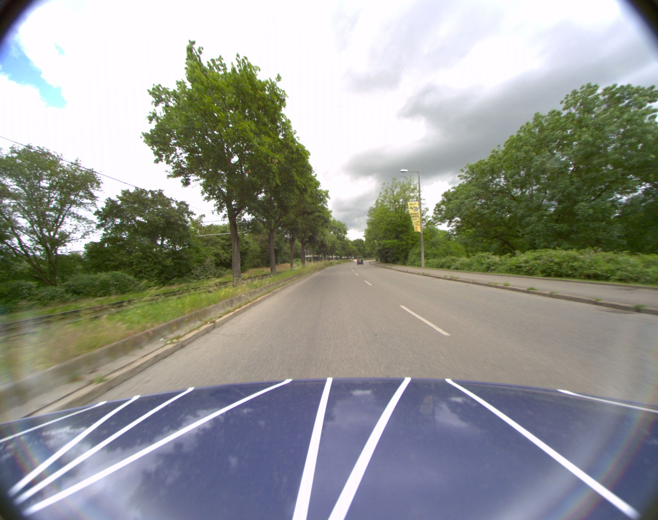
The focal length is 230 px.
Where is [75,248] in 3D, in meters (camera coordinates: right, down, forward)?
(-25.56, -1.42, 23.14)

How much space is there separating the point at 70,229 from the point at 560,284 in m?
36.1

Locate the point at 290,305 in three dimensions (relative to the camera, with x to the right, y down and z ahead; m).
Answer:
(-1.50, 1.63, 8.78)

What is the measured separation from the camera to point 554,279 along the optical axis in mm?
10715

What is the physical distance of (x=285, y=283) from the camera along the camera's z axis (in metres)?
14.6

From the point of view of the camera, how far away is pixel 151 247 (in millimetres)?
24614

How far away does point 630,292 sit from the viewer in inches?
280

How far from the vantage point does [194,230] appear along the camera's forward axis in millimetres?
34743

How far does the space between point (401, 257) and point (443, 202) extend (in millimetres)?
10265

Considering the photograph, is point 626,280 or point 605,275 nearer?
point 626,280

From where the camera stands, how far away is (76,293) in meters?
17.8

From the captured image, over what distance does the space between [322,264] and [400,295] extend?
32.4 metres

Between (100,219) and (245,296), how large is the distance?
2745cm

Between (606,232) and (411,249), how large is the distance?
21.4 m

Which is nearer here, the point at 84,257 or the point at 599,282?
the point at 599,282

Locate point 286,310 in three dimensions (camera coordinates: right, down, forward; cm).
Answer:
(-149, 164, 788)

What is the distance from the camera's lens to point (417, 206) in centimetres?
2648

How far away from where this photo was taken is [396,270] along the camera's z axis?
2725 centimetres

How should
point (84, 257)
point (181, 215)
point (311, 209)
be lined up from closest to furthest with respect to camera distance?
1. point (311, 209)
2. point (84, 257)
3. point (181, 215)

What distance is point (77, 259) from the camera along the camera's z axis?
22.2 m

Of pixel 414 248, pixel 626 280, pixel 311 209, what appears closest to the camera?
pixel 626 280

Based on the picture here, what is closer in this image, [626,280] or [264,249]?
[626,280]

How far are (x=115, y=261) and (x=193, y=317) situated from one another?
26.9 metres
